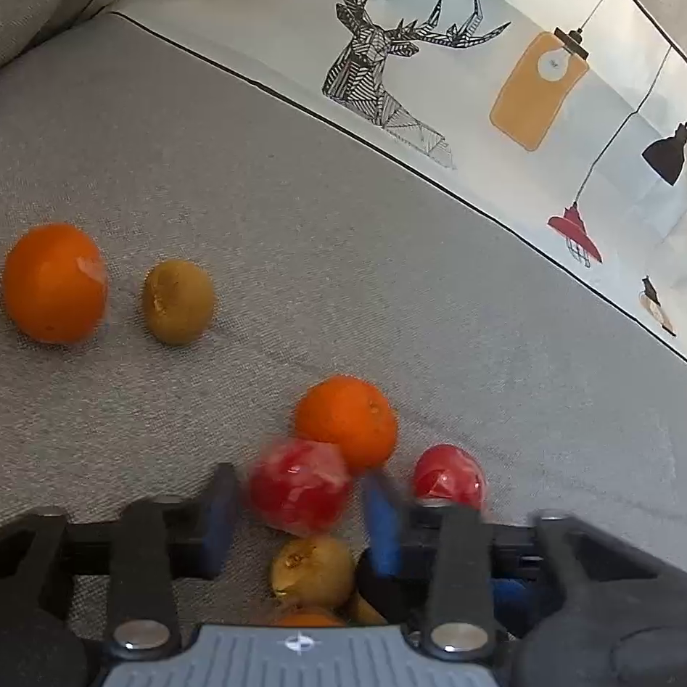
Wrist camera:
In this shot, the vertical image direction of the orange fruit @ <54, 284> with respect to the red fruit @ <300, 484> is up.
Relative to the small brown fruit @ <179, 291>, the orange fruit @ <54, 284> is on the left in the image.
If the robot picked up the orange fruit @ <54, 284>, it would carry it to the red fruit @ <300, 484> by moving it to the right in the frame.
